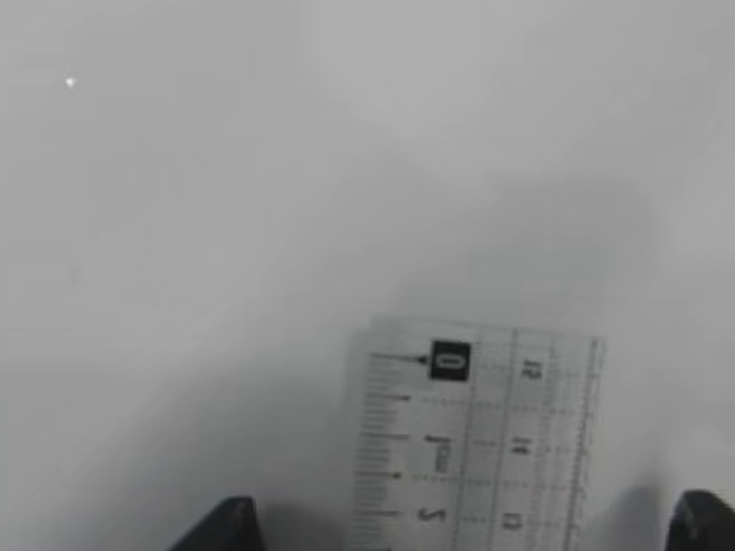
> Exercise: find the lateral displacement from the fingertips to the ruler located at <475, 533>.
2 mm right.
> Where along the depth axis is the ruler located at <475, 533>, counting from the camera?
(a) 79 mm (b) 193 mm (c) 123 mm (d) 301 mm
(c) 123 mm
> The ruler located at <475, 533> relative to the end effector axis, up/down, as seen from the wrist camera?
3 mm down.
